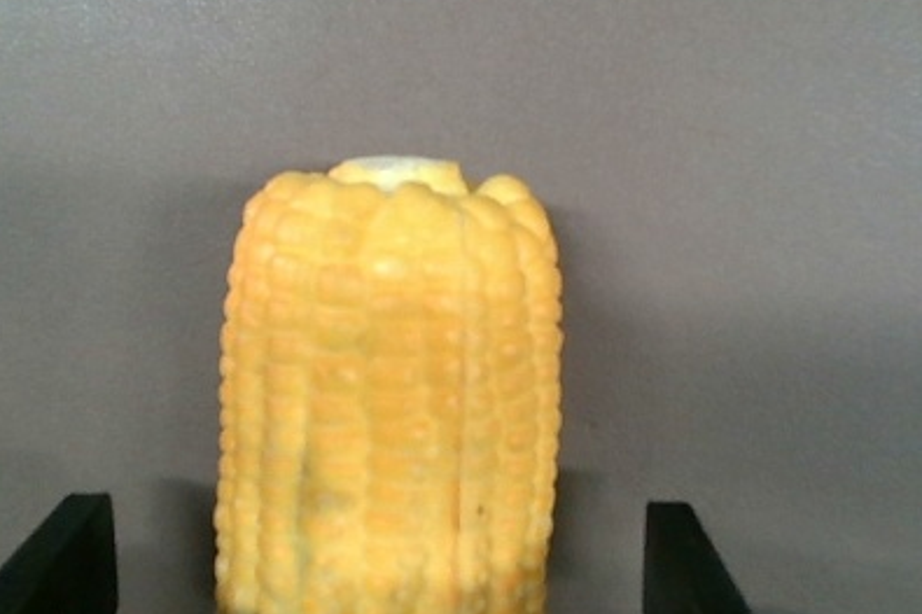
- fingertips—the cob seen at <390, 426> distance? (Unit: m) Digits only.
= 0.053
